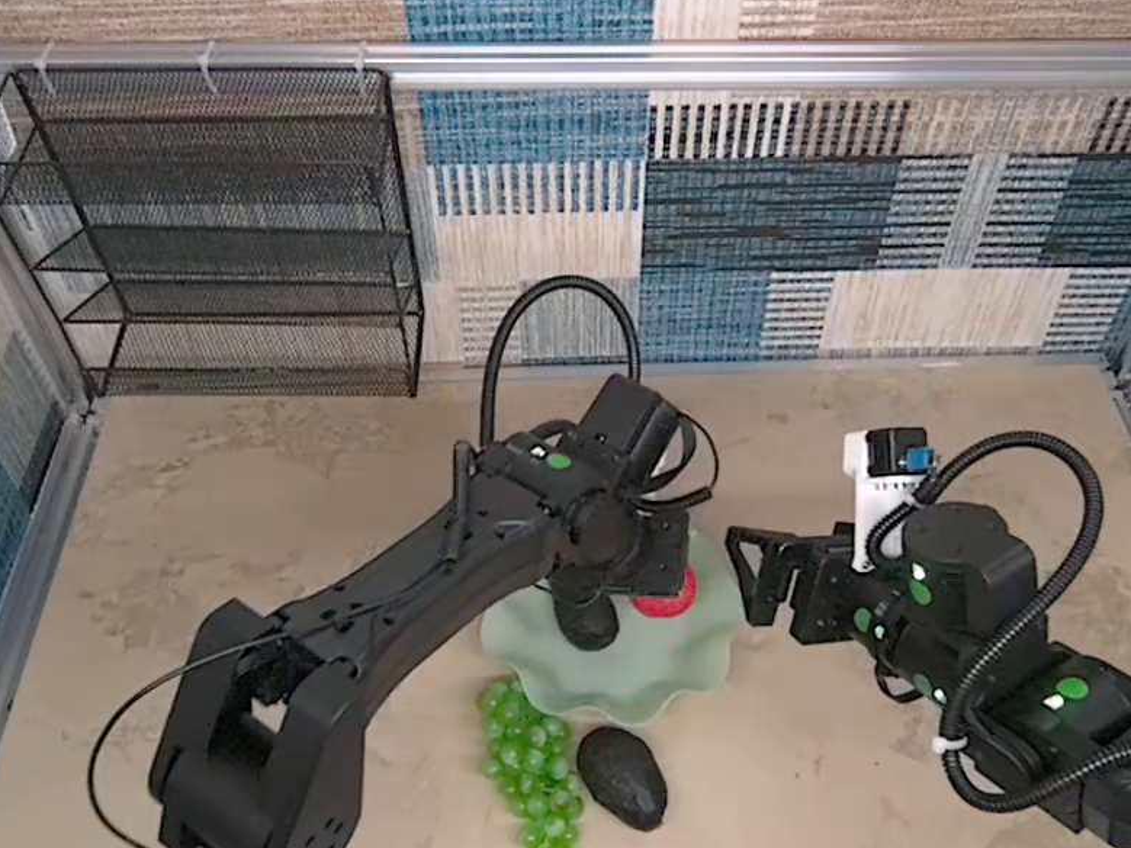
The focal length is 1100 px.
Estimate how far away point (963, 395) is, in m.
1.216
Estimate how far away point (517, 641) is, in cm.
97.9
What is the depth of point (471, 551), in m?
0.613
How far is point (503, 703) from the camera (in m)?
0.912
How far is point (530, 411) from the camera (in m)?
1.213
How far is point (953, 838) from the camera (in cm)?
89.9
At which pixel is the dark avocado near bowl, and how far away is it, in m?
(619, 767), 0.885 m
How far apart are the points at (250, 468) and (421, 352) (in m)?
0.219
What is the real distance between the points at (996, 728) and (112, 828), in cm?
45.3
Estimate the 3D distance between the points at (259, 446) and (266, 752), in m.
0.706
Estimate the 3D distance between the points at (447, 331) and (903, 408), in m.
0.509
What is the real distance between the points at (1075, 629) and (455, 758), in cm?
58.5
